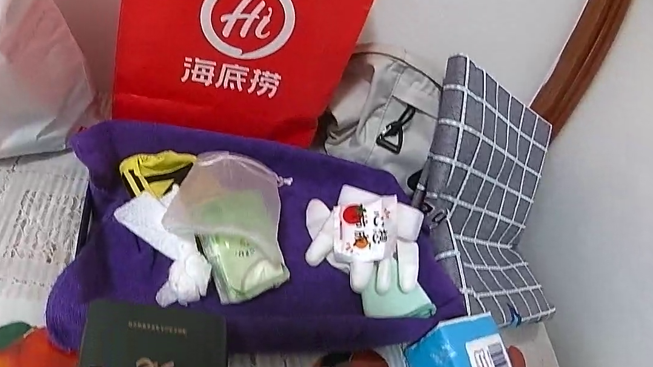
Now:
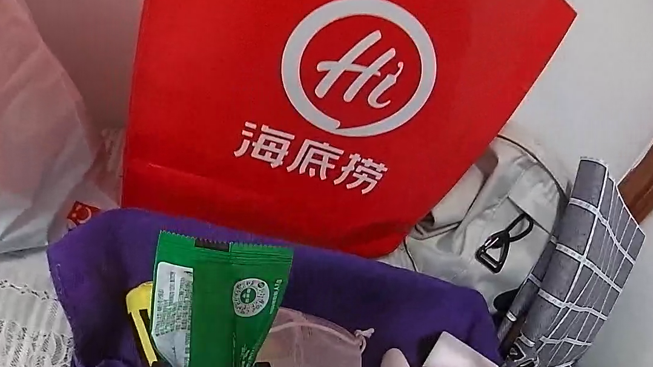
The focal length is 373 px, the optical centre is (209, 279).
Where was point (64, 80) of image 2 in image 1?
[75, 45]
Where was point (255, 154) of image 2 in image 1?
[194, 77]
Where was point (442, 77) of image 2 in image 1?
[300, 13]
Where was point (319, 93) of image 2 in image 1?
[225, 34]
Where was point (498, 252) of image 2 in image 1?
[395, 138]
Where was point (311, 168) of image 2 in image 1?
[231, 82]
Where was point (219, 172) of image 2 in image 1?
[174, 94]
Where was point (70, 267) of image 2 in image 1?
[84, 145]
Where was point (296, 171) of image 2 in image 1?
[222, 86]
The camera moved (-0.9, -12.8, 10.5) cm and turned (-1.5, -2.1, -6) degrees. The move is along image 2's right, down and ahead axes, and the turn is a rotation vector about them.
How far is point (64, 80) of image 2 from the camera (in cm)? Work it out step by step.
Same point in image 1: (75, 45)
Lens distortion: too large to triangulate
Depth by eye ≈ 17.9 cm
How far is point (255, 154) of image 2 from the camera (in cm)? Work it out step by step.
Same point in image 1: (194, 77)
Lens distortion: too large to triangulate
Depth by eye ≈ 21.1 cm
